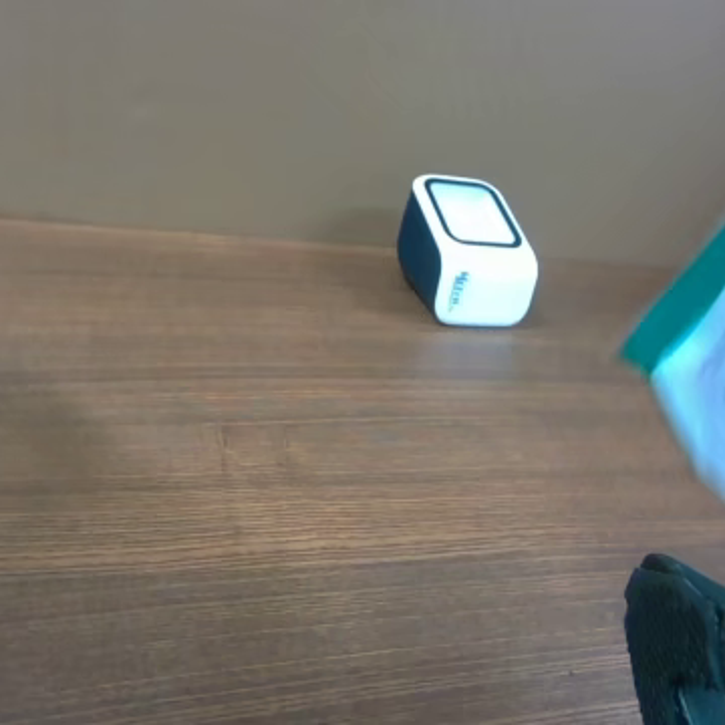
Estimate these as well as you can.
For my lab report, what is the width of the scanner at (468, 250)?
about 0.113 m
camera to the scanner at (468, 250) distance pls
about 0.512 m
